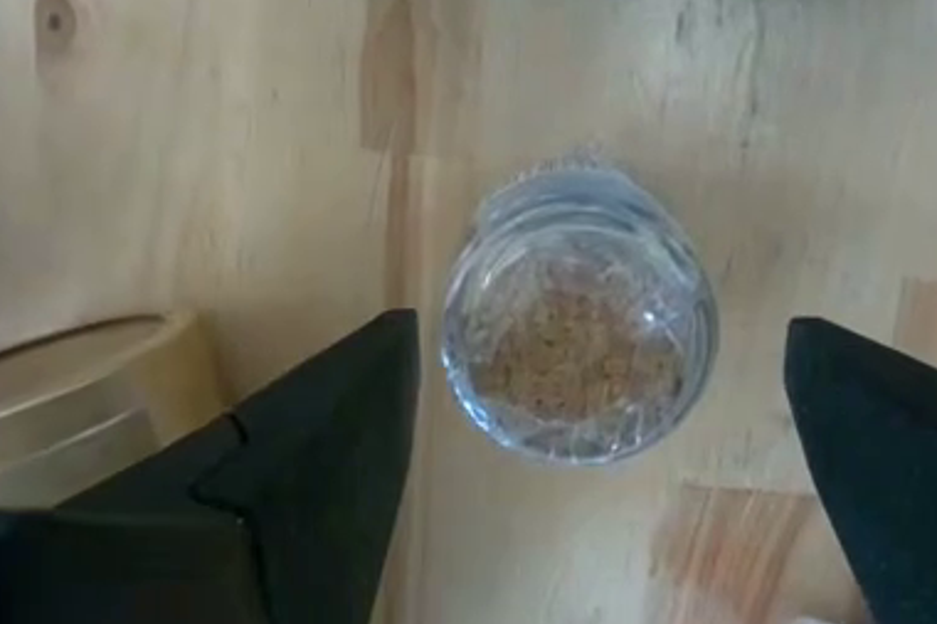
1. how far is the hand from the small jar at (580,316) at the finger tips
Around 2.1 centimeters to the small jar at (580,316).
